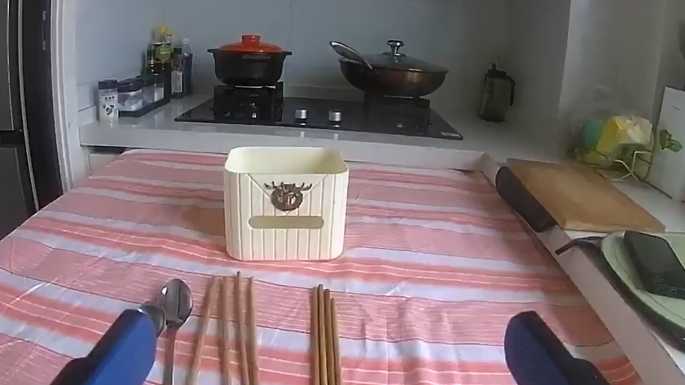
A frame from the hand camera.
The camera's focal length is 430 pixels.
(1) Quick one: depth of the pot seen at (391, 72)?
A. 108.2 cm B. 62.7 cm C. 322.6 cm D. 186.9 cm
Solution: A
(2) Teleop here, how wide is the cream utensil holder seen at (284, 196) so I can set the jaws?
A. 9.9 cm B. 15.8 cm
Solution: B
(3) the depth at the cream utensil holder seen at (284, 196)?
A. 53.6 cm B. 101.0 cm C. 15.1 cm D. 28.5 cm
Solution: A
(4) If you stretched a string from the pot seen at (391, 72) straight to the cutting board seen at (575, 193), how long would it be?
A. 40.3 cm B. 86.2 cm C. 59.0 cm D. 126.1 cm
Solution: C
